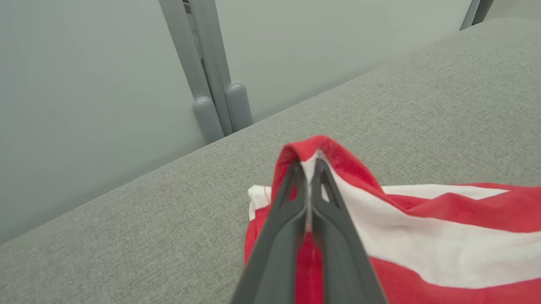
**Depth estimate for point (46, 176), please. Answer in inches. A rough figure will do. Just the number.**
17

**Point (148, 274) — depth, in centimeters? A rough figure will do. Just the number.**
17

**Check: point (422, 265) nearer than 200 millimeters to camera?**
yes

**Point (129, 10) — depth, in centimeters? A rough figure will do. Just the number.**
37

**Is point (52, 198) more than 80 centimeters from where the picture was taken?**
no

